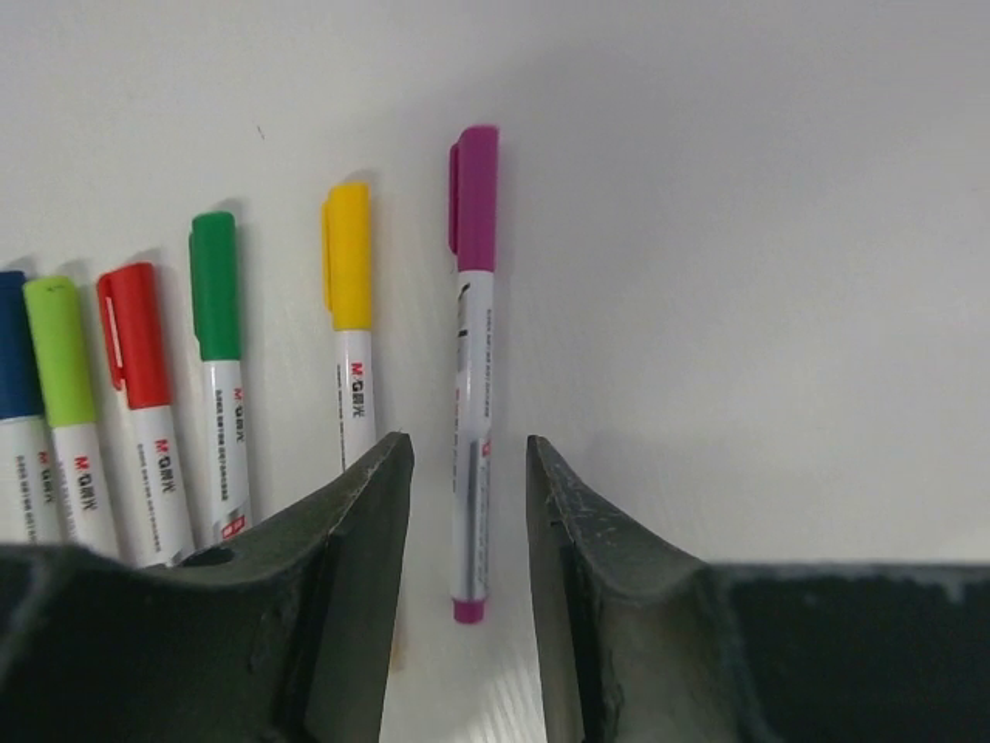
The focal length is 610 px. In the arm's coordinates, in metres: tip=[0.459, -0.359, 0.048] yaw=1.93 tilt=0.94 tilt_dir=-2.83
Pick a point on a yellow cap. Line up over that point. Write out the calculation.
Yellow cap: pixel (345, 209)
Where the gripper would land: (493, 446)
Gap right in the picture ≈ -0.042 m
Gap up in the picture ≈ 0.067 m
Picture right, in the arm's axes = (cos(yaw), sin(yaw)) = (cos(1.93), sin(1.93)) = (-0.352, 0.936)
Picture up, in the arm's axes = (-sin(yaw), cos(yaw)) = (-0.936, -0.352)
Move = gap right * picture right + gap up * picture up = -0.042 * (-0.352, 0.936) + 0.067 * (-0.936, -0.352) = (-0.048, -0.063) m
Target = tip + move = (0.459, -0.359) + (-0.048, -0.063) = (0.411, -0.422) m
Distance to move = sqrt((-0.048)^2 + (-0.063)^2) = 0.079 m
Lined up before moving (within 0.02 m)? 0.079 >= 0.02, so no
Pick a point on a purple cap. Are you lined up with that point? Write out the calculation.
Purple cap: pixel (475, 150)
Where the gripper would land: (493, 446)
Gap right in the picture ≈ -0.006 m
Gap up in the picture ≈ 0.084 m
Picture right, in the arm's axes = (cos(yaw), sin(yaw)) = (cos(1.93), sin(1.93)) = (-0.352, 0.936)
Picture up, in the arm's axes = (-sin(yaw), cos(yaw)) = (-0.936, -0.352)
Move = gap right * picture right + gap up * picture up = -0.006 * (-0.352, 0.936) + 0.084 * (-0.936, -0.352) = (-0.077, -0.035) m
Target = tip + move = (0.459, -0.359) + (-0.077, -0.035) = (0.382, -0.394) m
Distance to move = sqrt((-0.077)^2 + (-0.035)^2) = 0.085 m
Lined up (within 0.02 m)? 0.085 >= 0.02, so no
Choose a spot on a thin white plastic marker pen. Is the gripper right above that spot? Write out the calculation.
Thin white plastic marker pen: pixel (53, 297)
Where the gripper would land: (493, 446)
Gap right in the picture ≈ -0.124 m
Gap up in the picture ≈ 0.042 m
Picture right, in the arm's axes = (cos(yaw), sin(yaw)) = (cos(1.93), sin(1.93)) = (-0.352, 0.936)
Picture up, in the arm's axes = (-sin(yaw), cos(yaw)) = (-0.936, -0.352)
Move = gap right * picture right + gap up * picture up = -0.124 * (-0.352, 0.936) + 0.042 * (-0.936, -0.352) = (0.004, -0.131) m
Target = tip + move = (0.459, -0.359) + (0.004, -0.131) = (0.463, -0.490) m
Distance to move = sqrt(0.004^2 + (-0.131)^2) = 0.131 m
Lined up (within 0.02 m)? 0.131 >= 0.02, so no
